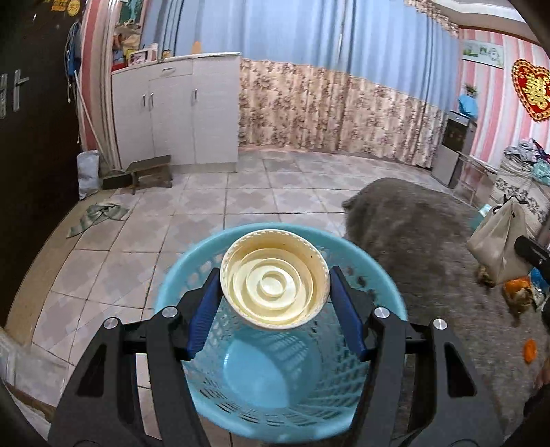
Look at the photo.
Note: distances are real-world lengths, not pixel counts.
**Say how far pixel (134,142) is from pixel (402,145).**
2.99 meters.

**Kindly provide the distance between pixel (108,108) and pixel (443,189).**
3.52 meters.

**Where along the depth axis is pixel (205,156), counting from the camera?**
1.52 meters.

**Estimate how far pixel (216,40) lies from pixel (233,365) in the physical scene.**
2.17 meters.

**Give the depth of pixel (402,145) relative to the camera.**
2.34 meters.

